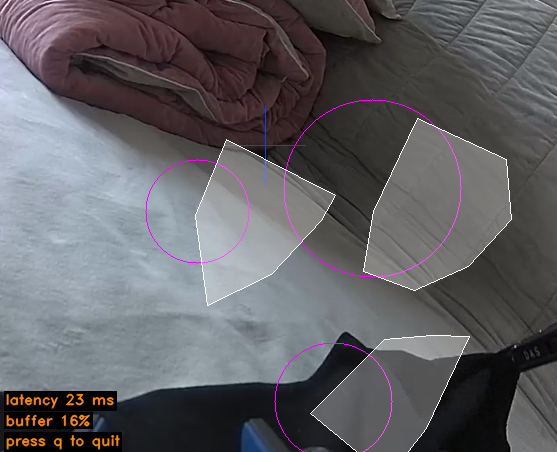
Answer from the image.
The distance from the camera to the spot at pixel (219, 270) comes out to 12.9 inches.
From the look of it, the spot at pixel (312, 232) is 24.1 inches from the camera.
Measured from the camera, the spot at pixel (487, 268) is 27.3 inches away.
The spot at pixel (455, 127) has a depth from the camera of 31.2 inches.
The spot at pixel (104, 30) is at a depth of 21.7 inches.
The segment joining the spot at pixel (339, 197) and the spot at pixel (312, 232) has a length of 8.8 inches.
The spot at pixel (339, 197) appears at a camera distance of 32.3 inches.
